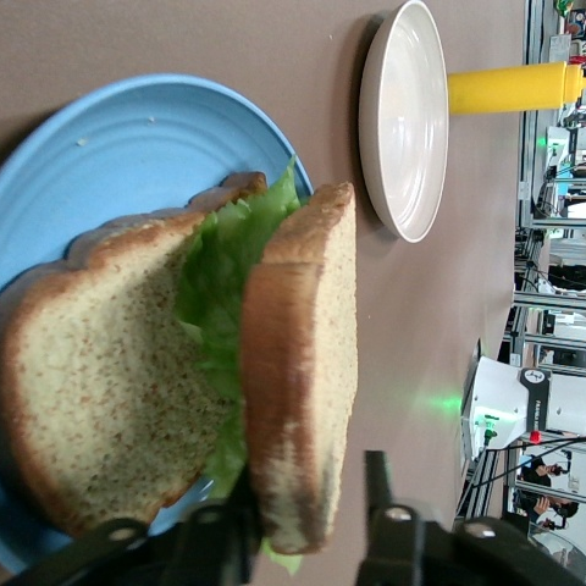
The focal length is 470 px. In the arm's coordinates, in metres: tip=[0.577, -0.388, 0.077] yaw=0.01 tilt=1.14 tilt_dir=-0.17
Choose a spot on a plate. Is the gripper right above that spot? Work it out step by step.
Plate: at (100, 136)
Spot straight below the gripper: (232, 453)
Error right in the picture: about -0.008 m
Error up in the picture: about 0.116 m
Picture right, in the arm's axes = (cos(yaw), sin(yaw)) = (cos(0.01), sin(0.01)) = (1.000, 0.010)
Picture up, in the arm's axes = (-sin(yaw), cos(yaw)) = (-0.010, 1.000)
Move = error right * picture right + error up * picture up = -0.008 * (1.000, 0.010) + 0.116 * (-0.010, 1.000) = (-0.009, 0.116) m
Target = tip + move = (0.577, -0.388) + (-0.009, 0.116) = (0.568, -0.272) m
Distance to move = sqrt((-0.009)^2 + 0.116^2) = 0.116 m
Lined up (within 0.02 m)? 0.116 >= 0.02, so no
